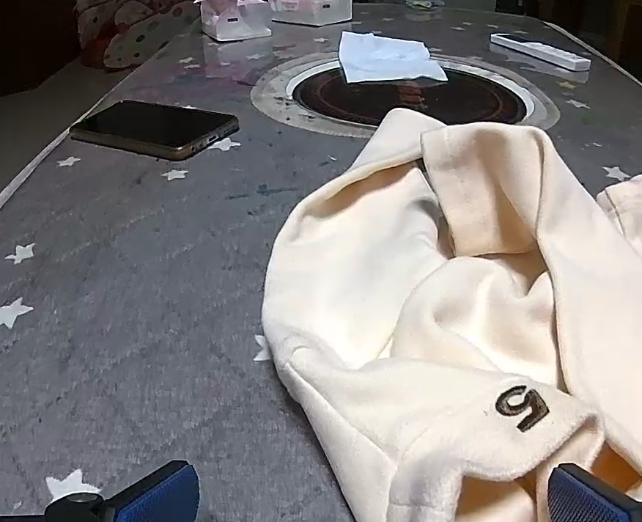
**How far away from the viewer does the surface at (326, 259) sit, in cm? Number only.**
27.7

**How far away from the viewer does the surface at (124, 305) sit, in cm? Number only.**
27.1

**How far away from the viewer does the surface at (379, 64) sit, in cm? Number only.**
61.9

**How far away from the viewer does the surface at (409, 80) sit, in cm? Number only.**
58.4

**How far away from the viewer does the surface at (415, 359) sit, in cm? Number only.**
19.1

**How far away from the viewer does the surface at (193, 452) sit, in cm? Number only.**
19.7

